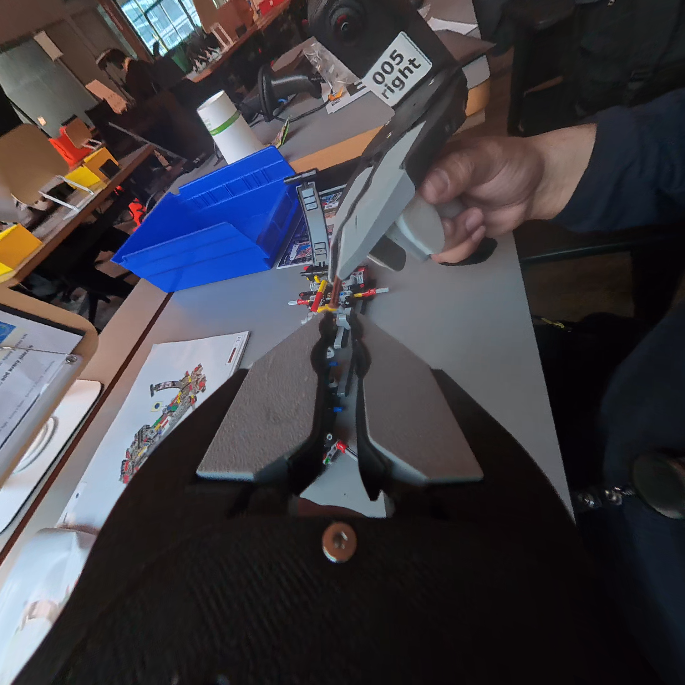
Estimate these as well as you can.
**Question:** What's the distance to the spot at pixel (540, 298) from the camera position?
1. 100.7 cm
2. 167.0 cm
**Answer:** 1.

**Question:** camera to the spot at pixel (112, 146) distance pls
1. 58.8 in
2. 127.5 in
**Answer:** 2.

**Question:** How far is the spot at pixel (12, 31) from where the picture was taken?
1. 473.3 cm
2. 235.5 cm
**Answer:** 1.

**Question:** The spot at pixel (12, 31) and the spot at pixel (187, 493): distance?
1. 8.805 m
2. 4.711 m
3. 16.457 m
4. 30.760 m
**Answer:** 1.

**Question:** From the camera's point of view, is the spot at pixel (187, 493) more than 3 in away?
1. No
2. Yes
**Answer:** 1.

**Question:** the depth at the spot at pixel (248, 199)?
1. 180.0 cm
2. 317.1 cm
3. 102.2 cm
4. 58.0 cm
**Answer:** 4.

